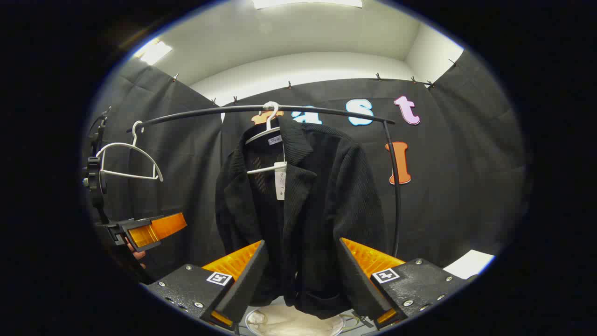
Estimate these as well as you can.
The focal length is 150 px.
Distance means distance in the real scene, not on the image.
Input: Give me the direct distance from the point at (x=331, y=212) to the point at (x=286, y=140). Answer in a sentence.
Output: I get 0.163m.
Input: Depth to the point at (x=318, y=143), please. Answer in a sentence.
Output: It's 0.264m away.
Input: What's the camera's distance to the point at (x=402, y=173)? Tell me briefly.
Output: About 0.760m from the camera.
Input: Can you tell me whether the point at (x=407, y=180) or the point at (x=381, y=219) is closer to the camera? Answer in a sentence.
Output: The point at (x=381, y=219) is nearer the lens.
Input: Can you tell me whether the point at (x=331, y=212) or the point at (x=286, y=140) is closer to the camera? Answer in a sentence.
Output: Pretty sure it's the point at (x=331, y=212).
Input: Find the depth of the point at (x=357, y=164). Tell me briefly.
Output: Looks like 0.214m.
